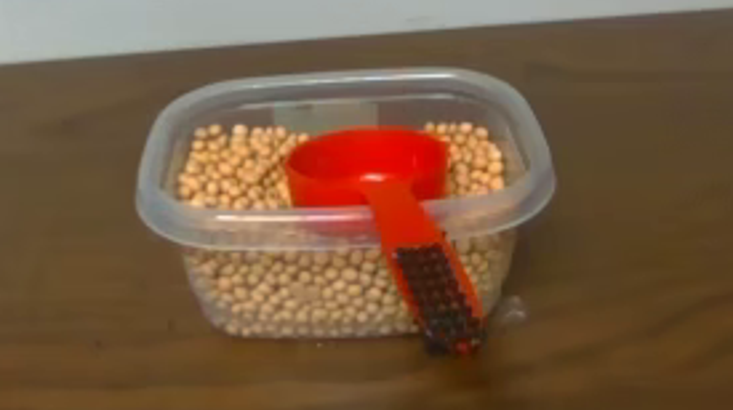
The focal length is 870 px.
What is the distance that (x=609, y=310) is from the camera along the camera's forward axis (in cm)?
36.8

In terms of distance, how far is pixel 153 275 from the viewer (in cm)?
39.4

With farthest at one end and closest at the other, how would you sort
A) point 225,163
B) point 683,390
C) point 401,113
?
1. point 401,113
2. point 225,163
3. point 683,390

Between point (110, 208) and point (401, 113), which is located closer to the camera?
point (401, 113)

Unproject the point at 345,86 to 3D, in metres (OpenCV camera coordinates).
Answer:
(-0.010, -0.054, 0.393)

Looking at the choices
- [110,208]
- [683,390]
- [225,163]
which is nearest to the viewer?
[683,390]

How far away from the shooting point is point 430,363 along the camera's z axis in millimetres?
345

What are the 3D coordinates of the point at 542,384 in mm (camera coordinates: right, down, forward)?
(66, 68, 334)

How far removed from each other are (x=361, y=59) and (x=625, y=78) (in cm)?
16.9

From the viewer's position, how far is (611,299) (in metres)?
0.375

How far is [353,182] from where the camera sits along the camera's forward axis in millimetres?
340

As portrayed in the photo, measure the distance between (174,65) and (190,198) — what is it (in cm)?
26.5

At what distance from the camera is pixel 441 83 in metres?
0.393

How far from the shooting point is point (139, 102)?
0.541 metres

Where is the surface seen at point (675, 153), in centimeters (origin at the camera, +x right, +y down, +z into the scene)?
(16.4, -2.8, 47.3)

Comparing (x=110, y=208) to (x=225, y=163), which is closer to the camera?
(x=225, y=163)

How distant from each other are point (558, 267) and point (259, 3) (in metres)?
0.306

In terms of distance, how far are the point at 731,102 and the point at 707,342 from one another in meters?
0.219

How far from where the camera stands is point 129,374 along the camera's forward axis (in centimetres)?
34.3

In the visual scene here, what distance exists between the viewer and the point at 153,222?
31.2 cm

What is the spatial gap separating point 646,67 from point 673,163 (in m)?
0.118

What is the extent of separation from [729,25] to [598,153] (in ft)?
0.693

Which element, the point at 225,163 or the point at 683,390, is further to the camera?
the point at 225,163
